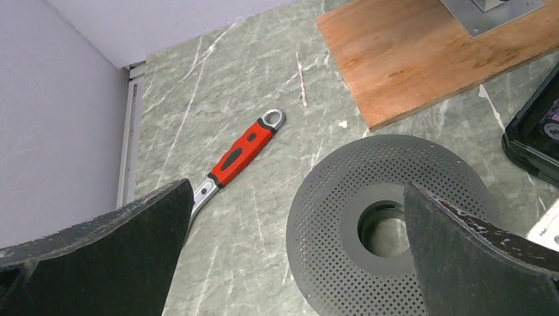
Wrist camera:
Input: depth from camera for the point at column 456, row 85
Report lengths in millimeters. Roughly is fine. Number only.
Output: 439
Input: depth from camera for the point at column 320, row 46
Report lengths in millimeters. Roughly is fine. Number only.
Output: 558
Input: depth from camera for the point at column 279, row 121
Report lengths in millimeters. Roughly is fine. Number only.
Output: 516
Input: depth from camera for the point at column 508, row 302
Report lengths in millimeters. Roughly is fine. Number only.
Output: 68
Input: depth from camera for the point at column 109, row 148
Report lengths in millimeters. Roughly is fine. Number only.
Output: 639
